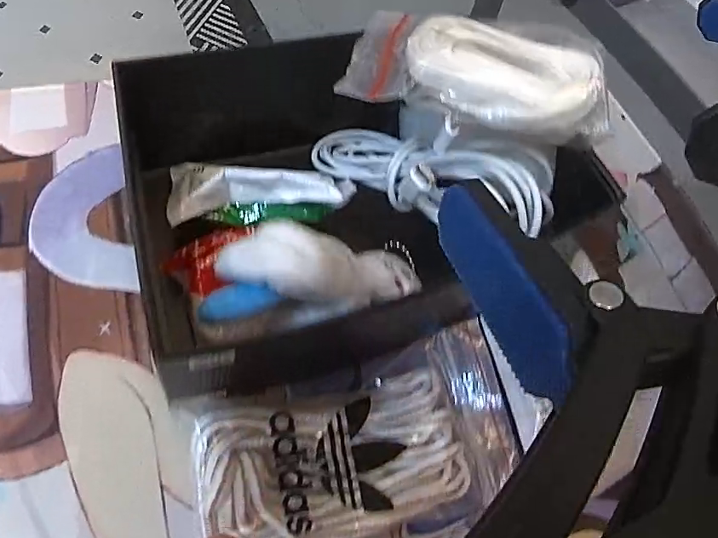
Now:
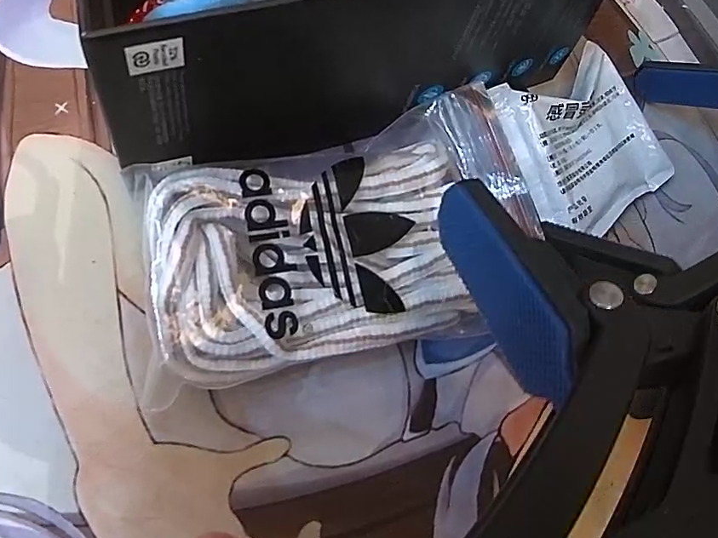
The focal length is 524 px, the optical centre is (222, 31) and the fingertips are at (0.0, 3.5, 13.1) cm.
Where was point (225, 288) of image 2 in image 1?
[256, 501]
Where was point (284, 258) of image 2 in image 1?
[302, 479]
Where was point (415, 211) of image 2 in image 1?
[410, 434]
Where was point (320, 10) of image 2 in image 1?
[352, 319]
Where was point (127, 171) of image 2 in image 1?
[171, 400]
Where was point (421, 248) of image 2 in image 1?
[412, 461]
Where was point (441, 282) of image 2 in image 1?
[425, 486]
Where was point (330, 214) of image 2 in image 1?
[341, 441]
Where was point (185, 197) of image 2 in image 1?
[224, 434]
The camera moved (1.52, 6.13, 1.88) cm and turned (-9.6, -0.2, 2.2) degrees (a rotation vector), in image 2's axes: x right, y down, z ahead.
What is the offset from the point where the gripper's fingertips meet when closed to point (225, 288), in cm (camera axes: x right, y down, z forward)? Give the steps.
In image 1: (256, 501)
Lens distortion: too large to triangulate
Depth by eye ≈ 11.5 cm
Right of the camera ≈ 0.1 cm
Down from the camera ≈ 6.2 cm
From the fingertips = (right, down, depth) − fingertips = (0.1, 6.2, 11.5) − (0.0, 3.5, 13.1) = (0.1, 2.7, -1.6) cm
Would closing now pinch that exact spot? no
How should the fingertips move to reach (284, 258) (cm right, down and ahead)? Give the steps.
In image 1: (302, 479)
Lens distortion: too large to triangulate
Depth by eye ≈ 12.1 cm
Right of the camera ≈ 1.5 cm
Down from the camera ≈ 5.6 cm
From the fingertips = (right, down, depth) − fingertips = (1.5, 5.6, 12.1) − (0.0, 3.5, 13.1) = (1.5, 2.1, -1.0) cm
Would closing now pinch that exact spot? no
